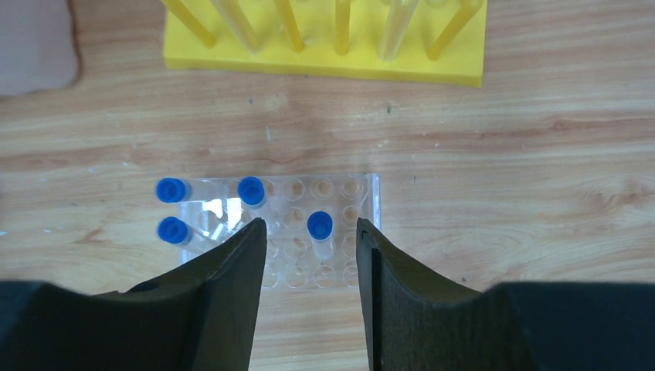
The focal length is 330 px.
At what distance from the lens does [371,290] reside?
3.98 inches

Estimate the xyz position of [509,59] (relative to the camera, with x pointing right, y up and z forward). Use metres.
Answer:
(0.135, 0.090, 0.241)

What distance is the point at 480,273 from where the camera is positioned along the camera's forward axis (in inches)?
9.43

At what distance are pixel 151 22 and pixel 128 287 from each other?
0.676ft

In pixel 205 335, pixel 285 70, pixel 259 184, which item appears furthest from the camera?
pixel 285 70

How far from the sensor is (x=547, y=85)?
0.239 m

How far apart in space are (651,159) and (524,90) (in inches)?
3.97

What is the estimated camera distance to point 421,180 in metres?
0.243

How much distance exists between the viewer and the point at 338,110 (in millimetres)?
247

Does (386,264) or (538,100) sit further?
(538,100)

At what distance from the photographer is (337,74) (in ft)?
0.799

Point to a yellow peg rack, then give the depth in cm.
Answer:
[324,66], 23.6 cm

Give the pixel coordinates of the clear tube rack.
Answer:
(364,197)

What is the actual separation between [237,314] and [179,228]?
84mm

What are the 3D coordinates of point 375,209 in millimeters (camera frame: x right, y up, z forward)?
(38, -19, 243)

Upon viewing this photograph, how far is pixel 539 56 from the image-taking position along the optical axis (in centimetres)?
24.0

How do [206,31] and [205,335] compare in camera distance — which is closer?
[205,335]

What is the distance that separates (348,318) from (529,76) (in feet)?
0.724

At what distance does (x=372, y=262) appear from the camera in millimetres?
98
